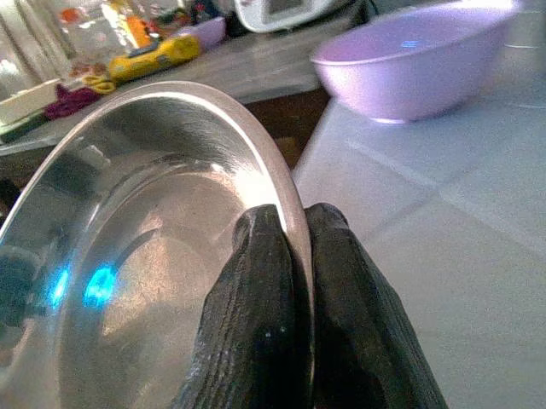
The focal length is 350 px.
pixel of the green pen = No green pen in this image
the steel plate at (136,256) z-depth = 6 inches
